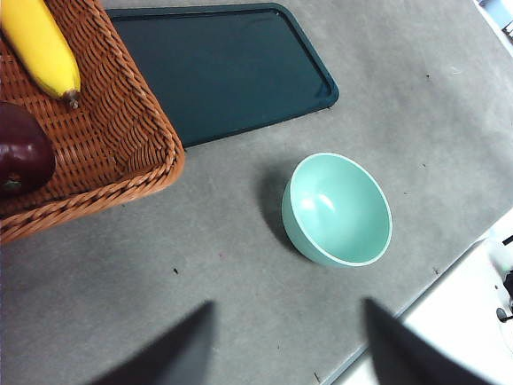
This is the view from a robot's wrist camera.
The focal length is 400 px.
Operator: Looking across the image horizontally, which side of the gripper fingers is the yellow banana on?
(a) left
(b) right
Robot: a
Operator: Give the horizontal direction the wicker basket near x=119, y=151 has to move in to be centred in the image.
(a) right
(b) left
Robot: a
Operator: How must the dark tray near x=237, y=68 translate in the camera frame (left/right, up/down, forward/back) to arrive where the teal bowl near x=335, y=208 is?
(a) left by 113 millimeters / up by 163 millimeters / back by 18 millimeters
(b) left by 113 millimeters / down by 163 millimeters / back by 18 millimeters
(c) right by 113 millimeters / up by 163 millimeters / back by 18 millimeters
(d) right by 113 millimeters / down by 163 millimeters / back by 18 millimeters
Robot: d
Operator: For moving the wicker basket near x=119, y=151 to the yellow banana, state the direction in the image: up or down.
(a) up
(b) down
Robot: a
